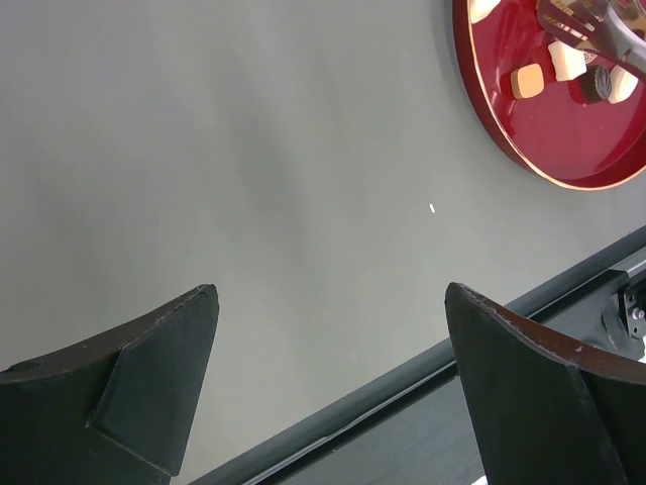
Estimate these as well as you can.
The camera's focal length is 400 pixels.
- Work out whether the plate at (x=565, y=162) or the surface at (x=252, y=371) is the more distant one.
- the plate at (x=565, y=162)
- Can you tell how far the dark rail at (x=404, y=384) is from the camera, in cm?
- 35.5 cm
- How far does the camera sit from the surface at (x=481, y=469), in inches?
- 15.1 in
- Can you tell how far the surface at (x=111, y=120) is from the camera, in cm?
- 23.5 cm
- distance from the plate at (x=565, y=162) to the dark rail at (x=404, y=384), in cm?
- 26.2 cm
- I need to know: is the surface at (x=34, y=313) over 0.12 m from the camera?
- yes
